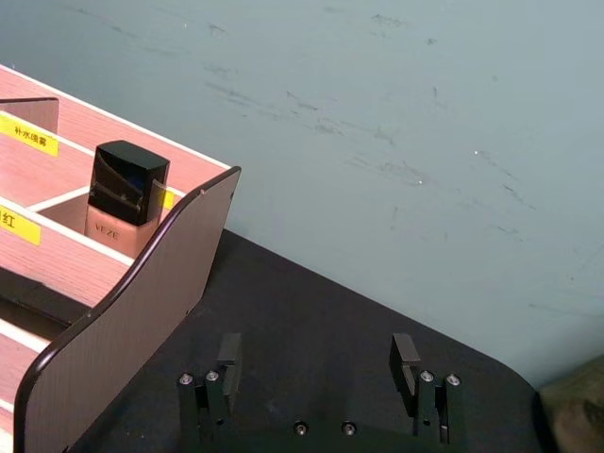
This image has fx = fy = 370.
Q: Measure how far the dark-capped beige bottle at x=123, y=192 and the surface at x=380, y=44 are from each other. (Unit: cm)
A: 29.1cm
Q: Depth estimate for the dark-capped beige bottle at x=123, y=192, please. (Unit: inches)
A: Roughly 8.8in.
